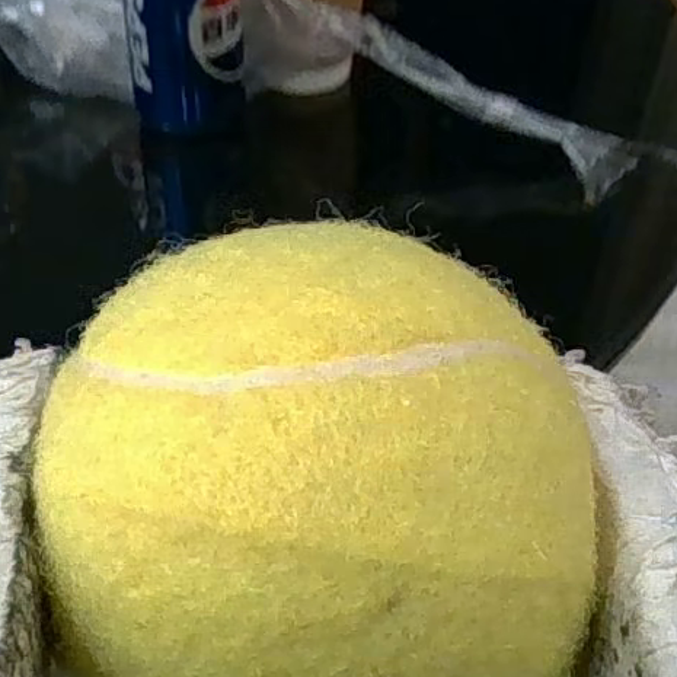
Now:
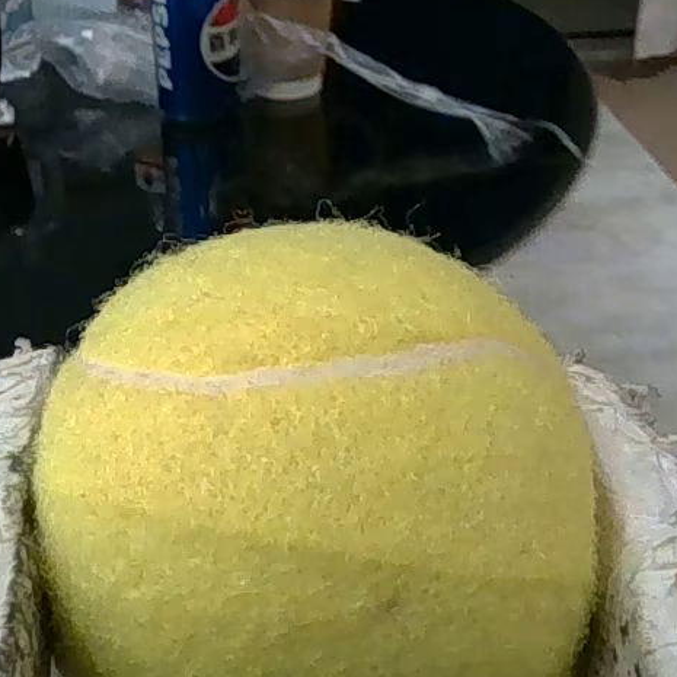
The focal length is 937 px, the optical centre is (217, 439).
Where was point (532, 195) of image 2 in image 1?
[646, 270]
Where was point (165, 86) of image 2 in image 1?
[142, 86]
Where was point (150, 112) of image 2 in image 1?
[125, 111]
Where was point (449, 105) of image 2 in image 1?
[528, 122]
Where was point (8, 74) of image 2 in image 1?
out of view
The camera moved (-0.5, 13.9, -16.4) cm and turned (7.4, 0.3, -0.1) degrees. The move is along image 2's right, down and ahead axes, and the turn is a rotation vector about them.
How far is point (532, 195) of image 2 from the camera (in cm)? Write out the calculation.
Match in image 1: (646, 270)
Lens distortion: small
With the camera's turn undone = (646, 270) rotated by (-7.4, -0.3, 0.1) degrees = (634, 394)
Parallax in y = 394 - 195 = 199 px
Pixels from centre = 394 - 439 = -45 px
Depth = (focal length · move down - pixels from centre · move ahead) / parallax = (937 · 13.9 - (-45) · (-16.4)) / 199 = (13024.3 - 738) / 199 = 12286.3 / 199 = 61.7 cm
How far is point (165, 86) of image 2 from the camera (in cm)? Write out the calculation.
Match in image 1: (142, 86)
Lens distortion: small
With the camera's turn undone = (142, 86) rotated by (-7.4, -0.3, 0.1) degrees = (141, 218)
Parallax in y = 218 - 86 = 132 px
Pixels from centre = 218 - 439 = -221 px
Depth = (focal length · move down - pixels from centre · move ahead) / parallax = (937 · 13.9 - (-221) · (-16.4)) / 132 = (13024.3 - 3624.4) / 132 = 9399.9 / 132 = 71.2 cm
